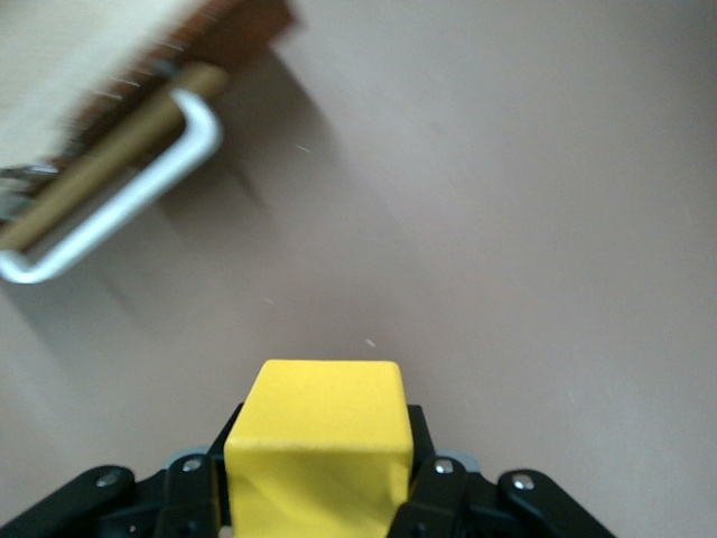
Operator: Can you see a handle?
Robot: Yes
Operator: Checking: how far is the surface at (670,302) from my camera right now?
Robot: 37.7 centimetres
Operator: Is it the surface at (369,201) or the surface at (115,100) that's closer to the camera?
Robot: The surface at (115,100)
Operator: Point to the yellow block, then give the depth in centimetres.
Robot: (318,438), 11.6 centimetres
